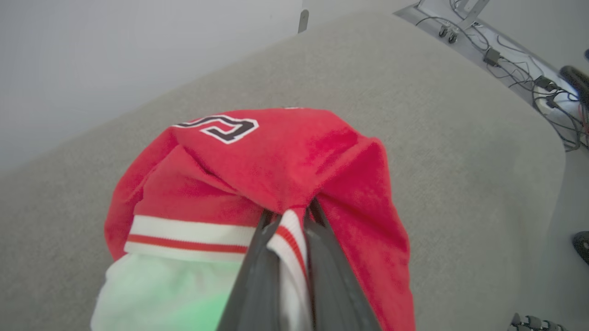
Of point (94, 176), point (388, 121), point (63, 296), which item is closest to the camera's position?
point (63, 296)

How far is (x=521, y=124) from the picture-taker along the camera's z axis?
36.5 centimetres

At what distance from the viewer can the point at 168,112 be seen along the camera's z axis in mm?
298

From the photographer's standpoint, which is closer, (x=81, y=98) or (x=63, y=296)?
(x=63, y=296)

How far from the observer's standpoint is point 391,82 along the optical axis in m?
0.370

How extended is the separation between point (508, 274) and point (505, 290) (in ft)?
0.062

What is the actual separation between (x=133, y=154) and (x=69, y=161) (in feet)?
0.247

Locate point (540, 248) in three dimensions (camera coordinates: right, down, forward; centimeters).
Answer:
(31.6, 11.4, 26.7)

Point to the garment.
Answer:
[276, 156]

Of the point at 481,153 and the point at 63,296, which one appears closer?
the point at 63,296

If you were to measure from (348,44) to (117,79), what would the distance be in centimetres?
40.2

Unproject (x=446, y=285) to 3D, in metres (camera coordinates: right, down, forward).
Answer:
(0.156, 0.129, 0.222)

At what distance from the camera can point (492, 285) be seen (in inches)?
9.16

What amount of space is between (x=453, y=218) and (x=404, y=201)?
64mm

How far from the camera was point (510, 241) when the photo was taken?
0.260m

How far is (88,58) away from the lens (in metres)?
0.307

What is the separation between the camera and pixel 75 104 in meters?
0.335

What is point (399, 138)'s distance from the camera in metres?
0.300
